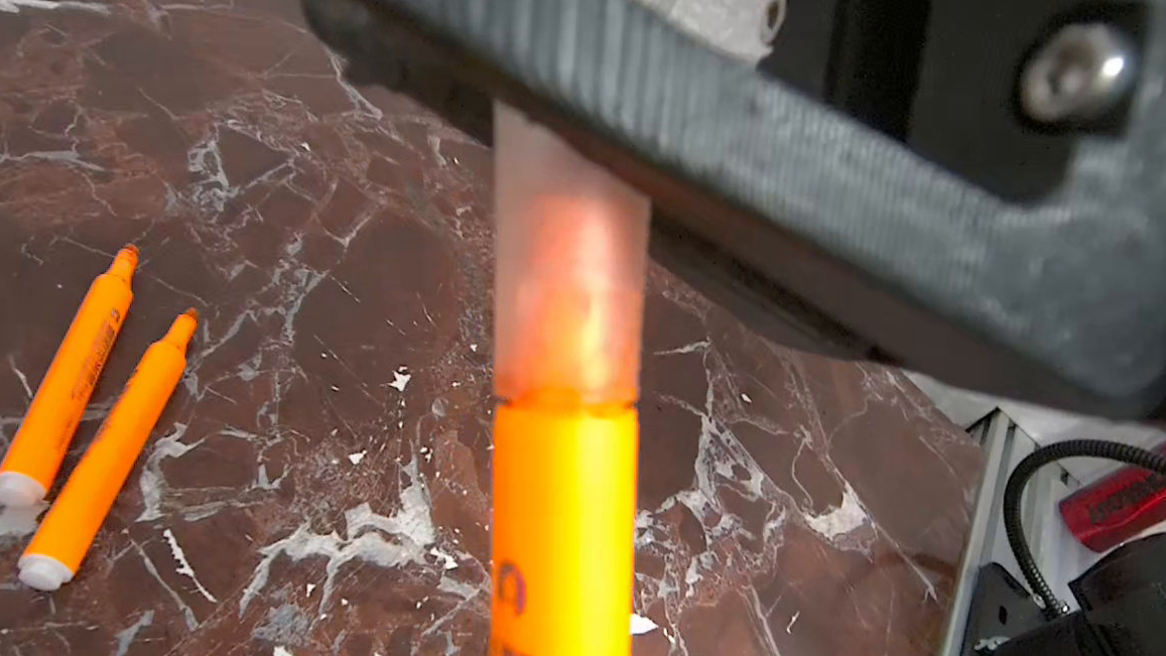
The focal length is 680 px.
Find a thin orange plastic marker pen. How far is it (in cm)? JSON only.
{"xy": [571, 220], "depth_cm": 6.1}
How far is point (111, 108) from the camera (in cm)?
35.5
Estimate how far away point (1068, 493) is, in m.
0.59
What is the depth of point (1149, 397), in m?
0.06
